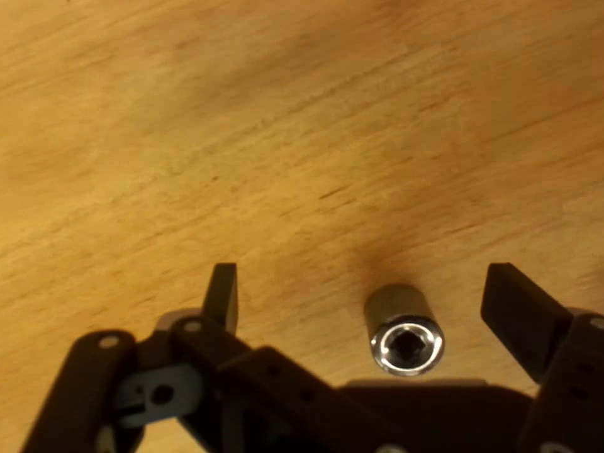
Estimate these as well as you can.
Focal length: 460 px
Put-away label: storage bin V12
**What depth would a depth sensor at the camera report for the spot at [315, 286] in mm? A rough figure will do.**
195

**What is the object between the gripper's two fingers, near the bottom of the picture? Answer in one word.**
Socket

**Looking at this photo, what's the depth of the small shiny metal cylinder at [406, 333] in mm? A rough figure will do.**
175

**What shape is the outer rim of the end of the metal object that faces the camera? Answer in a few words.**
Round, like a ring

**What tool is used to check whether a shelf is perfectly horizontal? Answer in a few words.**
A spirit level

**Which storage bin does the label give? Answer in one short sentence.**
The label gives storage bin V12.

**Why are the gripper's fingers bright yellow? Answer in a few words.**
They're black, not yellow.

